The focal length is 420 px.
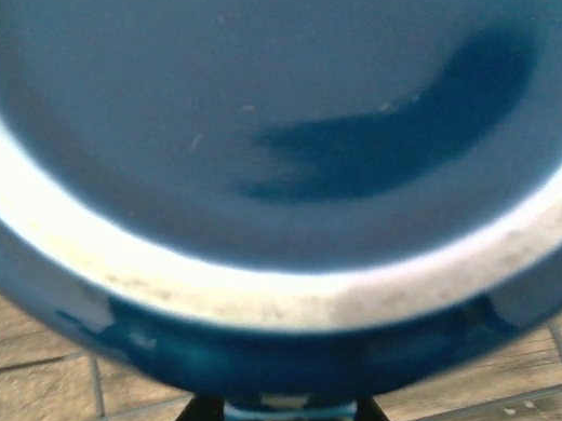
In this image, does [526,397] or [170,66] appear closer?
[170,66]

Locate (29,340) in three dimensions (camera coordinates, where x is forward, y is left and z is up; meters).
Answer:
(0.215, 0.131, -0.068)

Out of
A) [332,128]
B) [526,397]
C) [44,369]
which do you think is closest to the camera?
[332,128]

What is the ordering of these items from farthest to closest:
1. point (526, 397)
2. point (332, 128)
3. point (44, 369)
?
1. point (44, 369)
2. point (526, 397)
3. point (332, 128)

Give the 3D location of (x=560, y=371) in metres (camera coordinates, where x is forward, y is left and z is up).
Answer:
(0.177, -0.118, -0.068)

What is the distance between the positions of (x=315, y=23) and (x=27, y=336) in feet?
0.762

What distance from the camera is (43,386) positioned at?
8.20 inches

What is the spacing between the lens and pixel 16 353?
0.704 feet

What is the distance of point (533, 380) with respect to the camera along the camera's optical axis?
0.178m

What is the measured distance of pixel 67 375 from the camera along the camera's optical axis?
208 millimetres

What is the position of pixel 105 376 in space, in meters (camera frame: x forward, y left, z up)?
(0.205, 0.087, -0.082)

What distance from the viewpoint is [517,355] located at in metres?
0.181

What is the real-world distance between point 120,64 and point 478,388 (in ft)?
0.626

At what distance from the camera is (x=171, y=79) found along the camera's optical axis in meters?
0.051

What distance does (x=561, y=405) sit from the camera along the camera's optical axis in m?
0.174

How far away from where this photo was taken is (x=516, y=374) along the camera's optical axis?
0.587 feet

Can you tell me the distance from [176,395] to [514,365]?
15.3 centimetres

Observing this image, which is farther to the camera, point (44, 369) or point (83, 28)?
point (44, 369)

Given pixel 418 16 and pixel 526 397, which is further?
pixel 526 397

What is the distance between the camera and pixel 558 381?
0.578ft

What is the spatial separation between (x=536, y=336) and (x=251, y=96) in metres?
0.186

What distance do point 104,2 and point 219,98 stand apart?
1.9 cm

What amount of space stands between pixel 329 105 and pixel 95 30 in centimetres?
3.0
